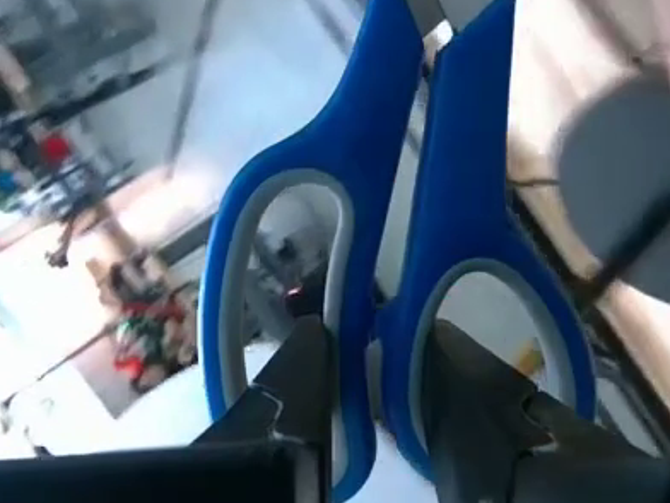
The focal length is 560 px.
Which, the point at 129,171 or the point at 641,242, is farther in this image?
the point at 129,171

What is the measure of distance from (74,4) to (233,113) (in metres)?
1.543

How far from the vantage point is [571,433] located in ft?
0.202

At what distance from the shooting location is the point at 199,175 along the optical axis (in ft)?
12.171

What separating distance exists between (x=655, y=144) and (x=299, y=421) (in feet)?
0.994

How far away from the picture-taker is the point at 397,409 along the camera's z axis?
9.7 cm

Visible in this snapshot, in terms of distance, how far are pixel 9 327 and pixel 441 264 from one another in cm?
402.3

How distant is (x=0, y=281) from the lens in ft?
11.541

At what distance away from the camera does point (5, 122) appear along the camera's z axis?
11.217 feet

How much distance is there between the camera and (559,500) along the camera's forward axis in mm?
50

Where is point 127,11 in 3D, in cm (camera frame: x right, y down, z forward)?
(-122.4, -141.6, 327.4)

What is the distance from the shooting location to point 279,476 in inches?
1.36

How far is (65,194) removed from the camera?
359.7 cm

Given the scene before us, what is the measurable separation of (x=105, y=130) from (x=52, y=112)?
1.068ft

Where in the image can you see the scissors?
[383,233]

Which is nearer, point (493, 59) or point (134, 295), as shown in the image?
point (493, 59)

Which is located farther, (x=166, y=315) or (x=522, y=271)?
(x=166, y=315)

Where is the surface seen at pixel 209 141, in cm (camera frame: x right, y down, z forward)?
(-79.1, -69.4, 350.9)
